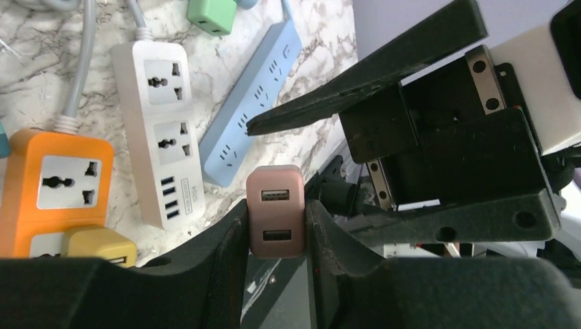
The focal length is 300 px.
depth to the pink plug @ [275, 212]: 132 mm.
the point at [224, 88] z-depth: 334 mm.
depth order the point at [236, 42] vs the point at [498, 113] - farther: The point at [236, 42].
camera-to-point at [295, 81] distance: 455 mm.
